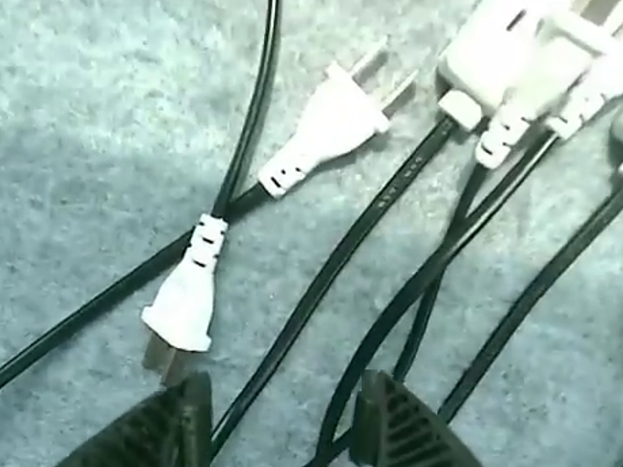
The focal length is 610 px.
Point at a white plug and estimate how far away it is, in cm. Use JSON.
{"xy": [343, 117], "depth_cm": 17.3}
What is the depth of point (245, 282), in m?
0.19
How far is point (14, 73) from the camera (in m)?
0.18
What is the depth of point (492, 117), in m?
0.16
